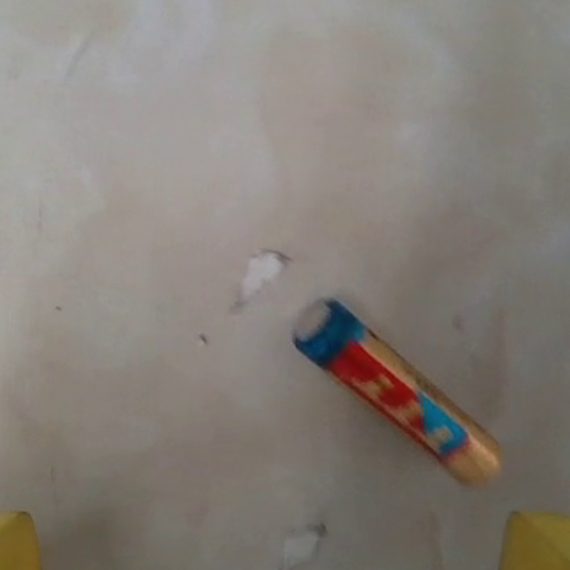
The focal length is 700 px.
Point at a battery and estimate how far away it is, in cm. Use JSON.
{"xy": [331, 335], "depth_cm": 11.1}
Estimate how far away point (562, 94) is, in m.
0.117
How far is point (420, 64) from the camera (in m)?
0.110
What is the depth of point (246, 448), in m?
0.119
